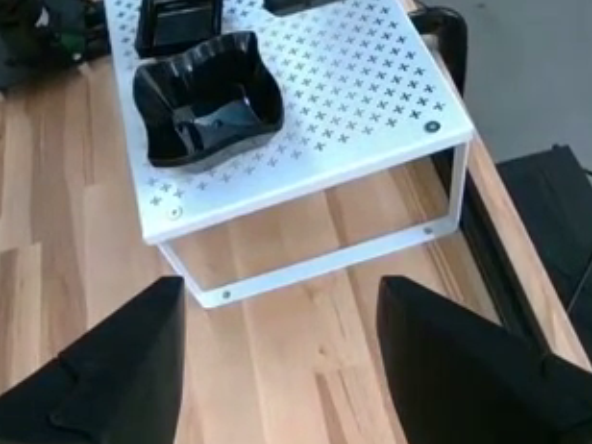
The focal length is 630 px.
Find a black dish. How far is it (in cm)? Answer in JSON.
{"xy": [208, 98], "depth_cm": 43.1}
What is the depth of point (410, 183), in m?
0.528
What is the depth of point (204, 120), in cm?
41.9
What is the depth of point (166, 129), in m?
0.403
